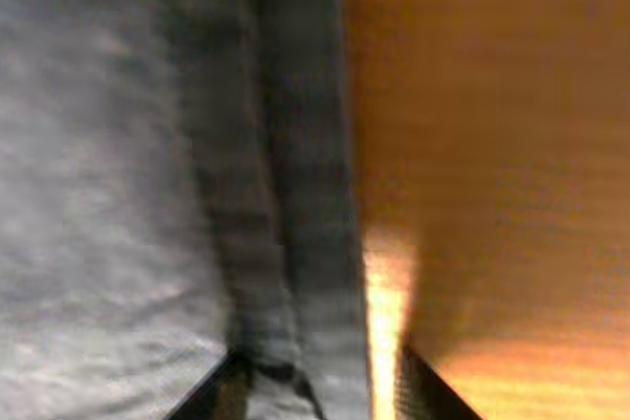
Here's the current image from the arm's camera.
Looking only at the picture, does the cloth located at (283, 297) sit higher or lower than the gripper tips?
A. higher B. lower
A
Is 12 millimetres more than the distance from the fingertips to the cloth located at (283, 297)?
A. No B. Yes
A
